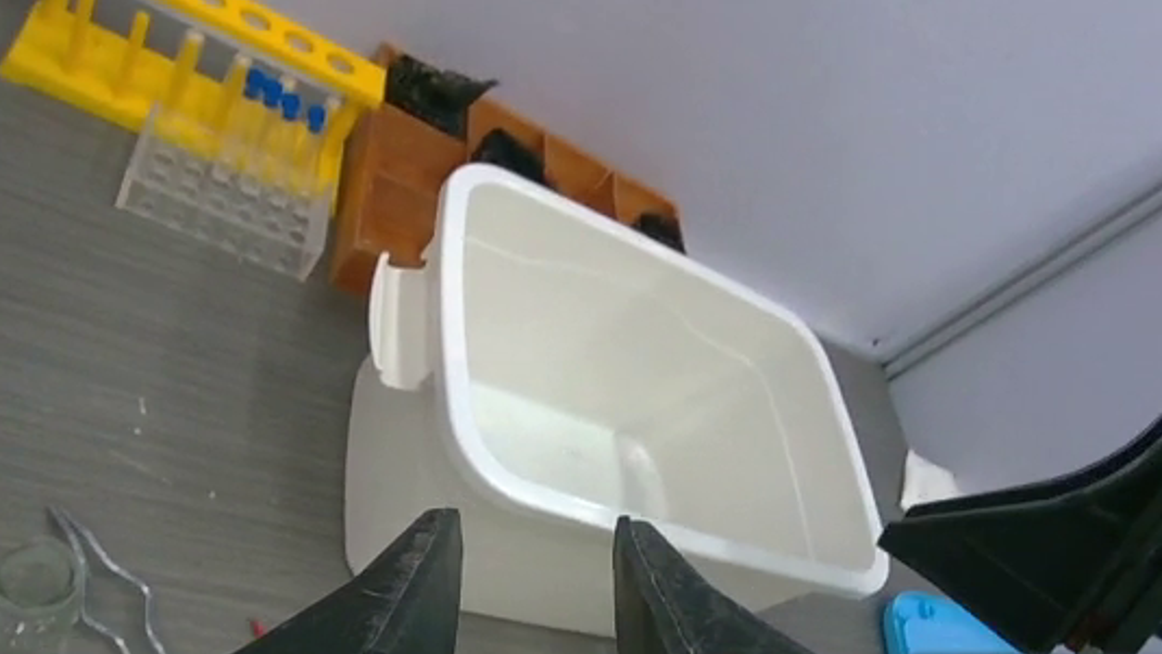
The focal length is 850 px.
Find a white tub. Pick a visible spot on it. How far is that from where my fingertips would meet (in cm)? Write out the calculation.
Where the fingertips would meet: pixel (532, 530), depth ~ 14.9 cm
White tub: pixel (561, 376), depth ~ 67.1 cm
Forward = object depth - fingertip depth = 67.1 - 14.9 = 52.2 cm
Right of the fingertips ~ 1.5 cm
Down from the fingertips ~ -6.2 cm
Straight-line distance = sqrt(forward**2 + right**2 + down**2) = sqrt(52.2**2 + 1.5**2 + (-6.2)**2) = 52.6 cm
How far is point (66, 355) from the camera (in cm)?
48.6
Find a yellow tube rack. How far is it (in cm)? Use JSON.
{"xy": [98, 70], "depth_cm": 57.7}
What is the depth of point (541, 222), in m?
0.539
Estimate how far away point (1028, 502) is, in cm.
34.1
